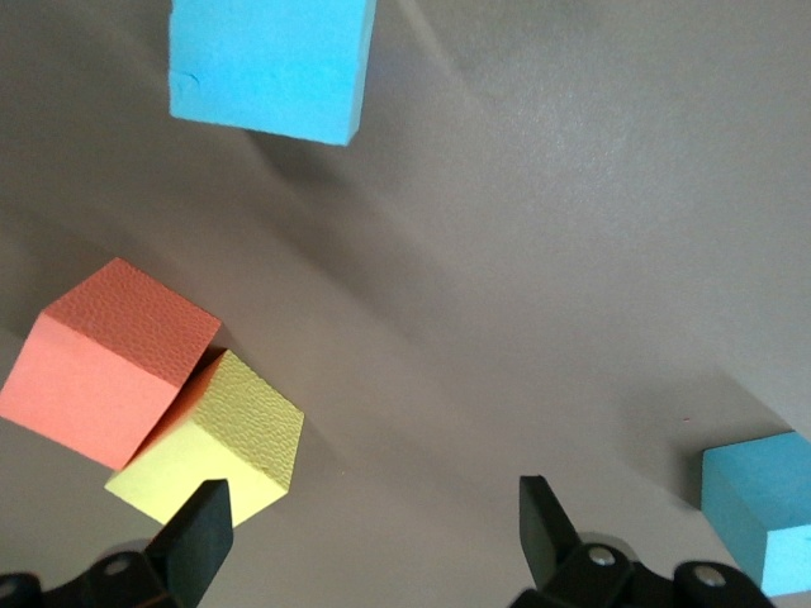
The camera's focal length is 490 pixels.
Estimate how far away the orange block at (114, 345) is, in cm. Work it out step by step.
Real size ≈ 8.3 cm
Edges: (55, 440), (155, 280)
Size in pixels = sqrt((155 - 55)^2 + (440 - 280)^2) = 189 px
Distance from the camera = focal length * real size / size in pixels = 490 * 8.3 / 189 = 21.5 cm
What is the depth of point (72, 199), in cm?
22.5
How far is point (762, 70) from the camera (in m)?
0.21
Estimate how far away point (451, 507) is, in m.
0.32
